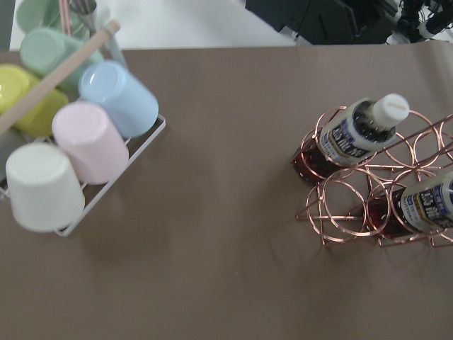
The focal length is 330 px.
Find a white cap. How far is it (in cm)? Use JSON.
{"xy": [391, 110], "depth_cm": 32.2}
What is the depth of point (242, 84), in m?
0.57
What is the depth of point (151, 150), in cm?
52.7
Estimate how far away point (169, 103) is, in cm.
55.6
